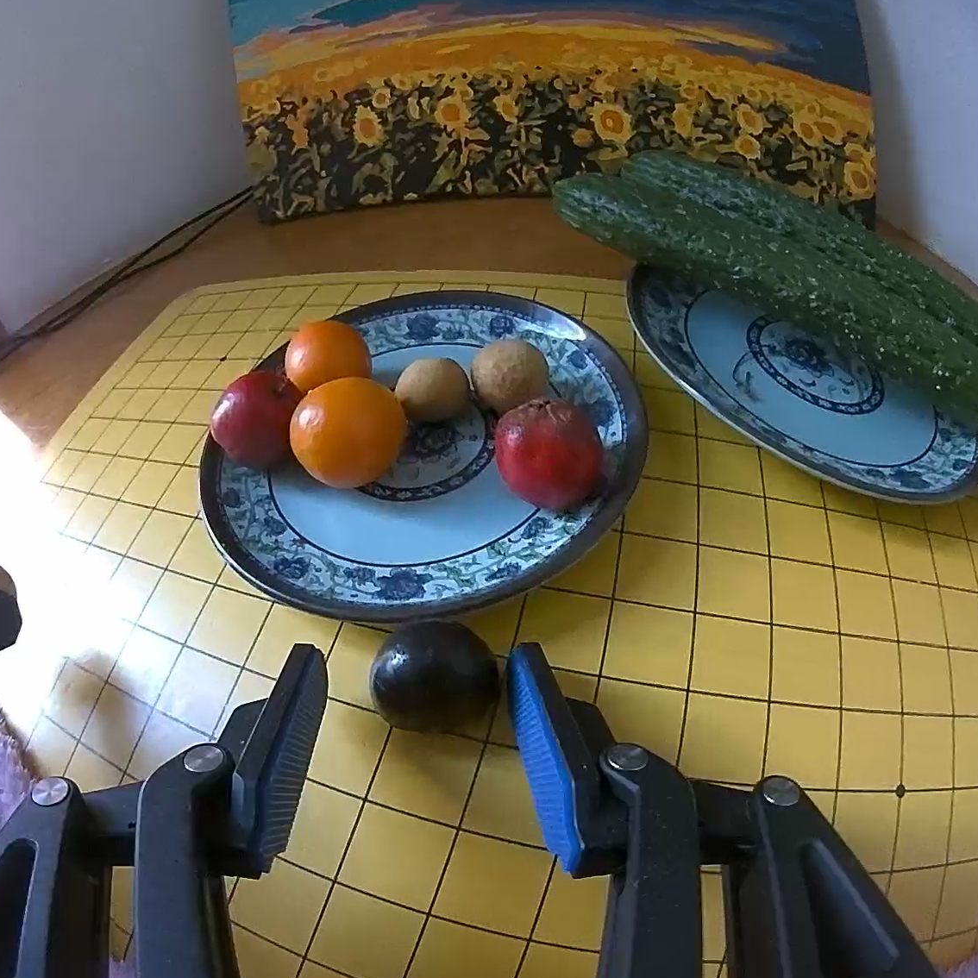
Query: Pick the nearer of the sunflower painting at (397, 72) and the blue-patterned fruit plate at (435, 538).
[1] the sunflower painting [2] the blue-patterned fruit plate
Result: [2] the blue-patterned fruit plate
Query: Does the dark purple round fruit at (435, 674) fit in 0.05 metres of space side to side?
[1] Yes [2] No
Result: [1] Yes
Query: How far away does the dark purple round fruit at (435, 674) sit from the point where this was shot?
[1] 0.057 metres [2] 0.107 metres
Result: [2] 0.107 metres
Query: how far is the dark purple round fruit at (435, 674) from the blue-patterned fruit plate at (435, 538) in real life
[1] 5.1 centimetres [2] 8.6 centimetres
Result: [1] 5.1 centimetres
